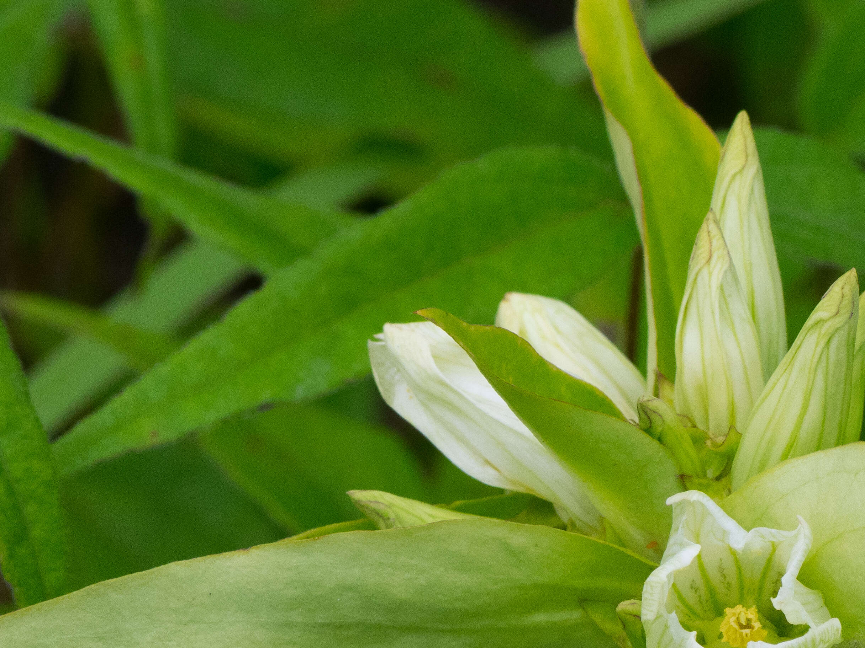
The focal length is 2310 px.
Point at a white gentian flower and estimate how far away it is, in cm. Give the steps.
Location: (752, 236)
Edges: (733, 122), (775, 369)
Span in pixels = sqrt((775 - 733)^2 + (369 - 122)^2) = 251 px
Physical span: about 2.2 cm
Depth = focal length * physical span / span in pixels = 2310 * 2.2 / 251 = 20.2 cm
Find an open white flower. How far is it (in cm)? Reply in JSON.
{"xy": [735, 615], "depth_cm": 20.1}
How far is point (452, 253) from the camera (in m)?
0.237
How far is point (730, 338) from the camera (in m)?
0.203
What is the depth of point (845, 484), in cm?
18.8
